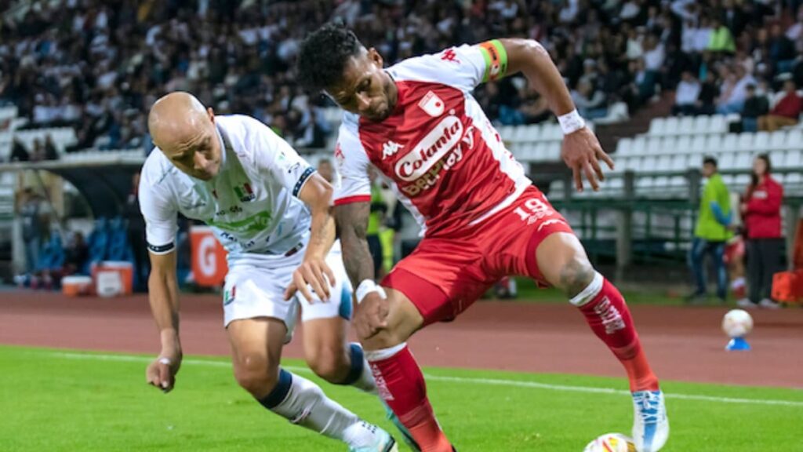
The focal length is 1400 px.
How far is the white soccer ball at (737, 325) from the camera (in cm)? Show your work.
Endpoints: (721, 323), (753, 323)
Real span ≈ 31.4 cm
Span in pixels = 753 − 721 = 32 px
Depth = focal length × real span ÷ span in pixels = 1400 × 31.4 ÷ 32 = 1373.8 cm
